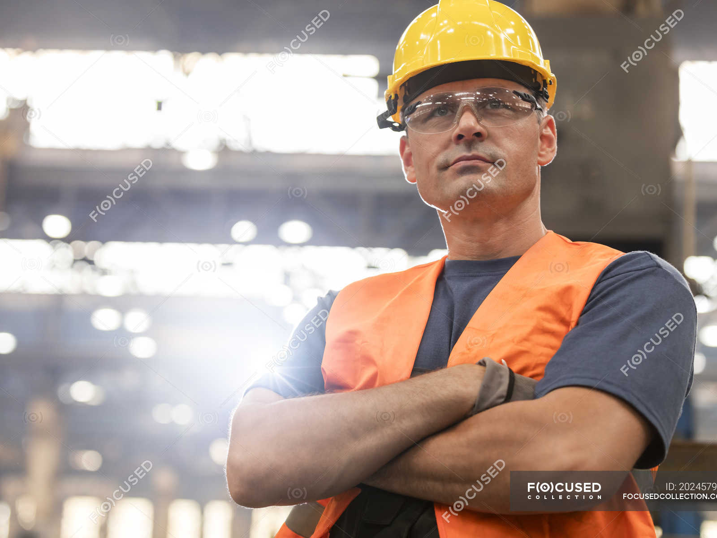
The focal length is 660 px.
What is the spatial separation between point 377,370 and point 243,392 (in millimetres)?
501

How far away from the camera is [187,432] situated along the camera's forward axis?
25.4m

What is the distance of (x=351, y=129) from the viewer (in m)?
11.7

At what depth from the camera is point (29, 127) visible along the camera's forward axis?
39.9 feet

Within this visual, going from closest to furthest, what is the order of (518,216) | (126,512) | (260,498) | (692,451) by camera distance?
(260,498) < (518,216) < (692,451) < (126,512)

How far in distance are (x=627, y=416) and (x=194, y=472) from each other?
1084 inches

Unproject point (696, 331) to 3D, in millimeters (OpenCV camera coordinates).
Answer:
(846, 157, 1688)

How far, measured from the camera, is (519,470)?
4.80ft

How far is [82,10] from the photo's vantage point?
38.2 feet

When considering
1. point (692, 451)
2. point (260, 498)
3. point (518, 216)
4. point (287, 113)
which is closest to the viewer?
point (260, 498)

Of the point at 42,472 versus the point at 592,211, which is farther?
the point at 42,472

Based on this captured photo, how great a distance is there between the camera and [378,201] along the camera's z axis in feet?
42.9

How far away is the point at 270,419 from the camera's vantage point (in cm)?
168

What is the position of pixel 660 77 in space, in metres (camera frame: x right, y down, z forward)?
(1.89, -1.20, 4.20)

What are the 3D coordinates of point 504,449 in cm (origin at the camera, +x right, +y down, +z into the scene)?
(33, 40, 150)

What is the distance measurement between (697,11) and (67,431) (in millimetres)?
22828

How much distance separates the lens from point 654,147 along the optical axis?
4112 mm

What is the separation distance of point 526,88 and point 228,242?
11606 millimetres

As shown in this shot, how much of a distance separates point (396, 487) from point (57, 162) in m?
12.3

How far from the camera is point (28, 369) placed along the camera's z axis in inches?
760

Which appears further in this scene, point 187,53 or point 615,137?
point 187,53

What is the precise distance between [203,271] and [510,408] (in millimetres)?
15136
